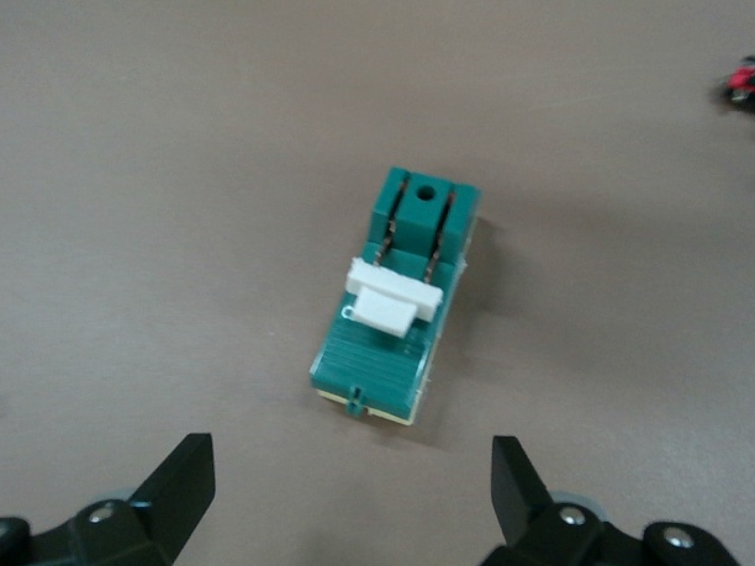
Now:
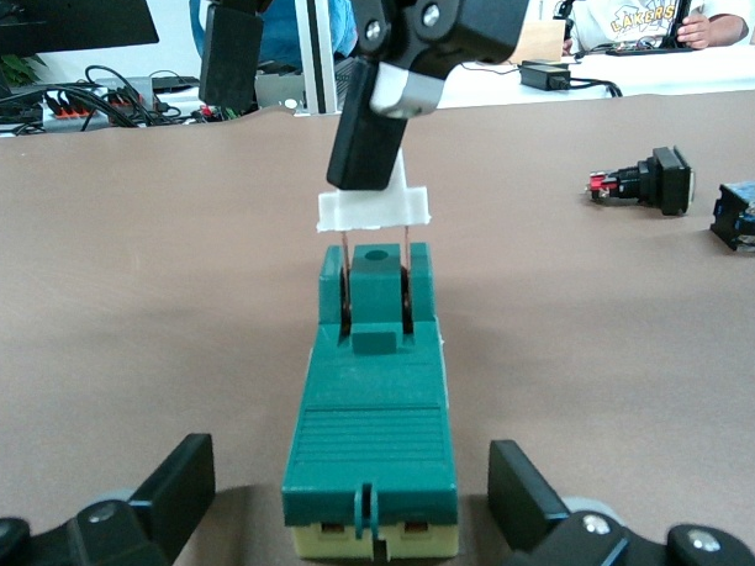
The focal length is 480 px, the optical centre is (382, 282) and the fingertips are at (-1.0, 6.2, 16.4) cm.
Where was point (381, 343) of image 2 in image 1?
[406, 273]
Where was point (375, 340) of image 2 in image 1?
[402, 269]
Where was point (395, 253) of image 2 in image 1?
[441, 195]
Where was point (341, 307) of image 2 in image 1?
[386, 231]
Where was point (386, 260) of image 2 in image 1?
[430, 202]
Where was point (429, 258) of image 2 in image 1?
[469, 210]
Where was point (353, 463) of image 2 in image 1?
[353, 370]
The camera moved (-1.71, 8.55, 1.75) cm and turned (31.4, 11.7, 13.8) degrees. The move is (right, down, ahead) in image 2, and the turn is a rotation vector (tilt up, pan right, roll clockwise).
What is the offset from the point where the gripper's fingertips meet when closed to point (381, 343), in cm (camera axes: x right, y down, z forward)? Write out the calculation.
In image 1: (406, 273)
Lens distortion: small
With the camera's turn undone = (406, 273) rotated by (-31.4, -11.7, -13.8) degrees = (335, 569)
Shift in y = 569 − 343 = 226 px
Pixels from centre = 569 − 282 = 287 px
Depth = (focal length × move down − pixels from centre × move ahead) ÷ shift = (480 × 8.55 − 287 × 1.75) ÷ 226 = (4104 − 502.25) ÷ 226 = 3601.75 ÷ 226 = 15.9 cm
Right of the camera = (x − centre x) × depth ÷ focal length = (381 − 382) × 15.9 ÷ 480 = 0.0 cm
Down from the camera = (y − centre y) × depth ÷ focal length = (343 − 282) × 15.9 ÷ 480 = 2.0 cm
From the fingertips = (right, down, depth) − fingertips = (0.0, 2.0, 15.9) − (-1.0, 6.2, 16.4) = (1.0, -4.2, -0.5) cm
Between the fingers? no
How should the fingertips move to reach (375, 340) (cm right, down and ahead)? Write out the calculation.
In image 1: (402, 269)
Lens distortion: small
With the camera's turn undone = (402, 269) rotated by (-31.4, -11.7, -13.8) degrees = (329, 565)
Shift in y = 565 − 340 = 225 px
Pixels from centre = 565 − 282 = 283 px
Depth = (focal length × move down − pixels from centre × move ahead) ÷ shift = (480 × 8.55 − 283 × 1.75) ÷ 225 = (4104 − 495.25) ÷ 225 = 3608.75 ÷ 225 = 16.0 cm
Right of the camera = (x − centre x) × depth ÷ focal length = (375 − 382) × 16.0 ÷ 480 = -0.2 cm
Down from the camera = (y − centre y) × depth ÷ focal length = (340 − 282) × 16.0 ÷ 480 = 1.9 cm
From the fingertips = (right, down, depth) − fingertips = (-0.2, 1.9, 16.0) − (-1.0, 6.2, 16.4) = (0.8, -4.3, -0.4) cm
Between the fingers? no
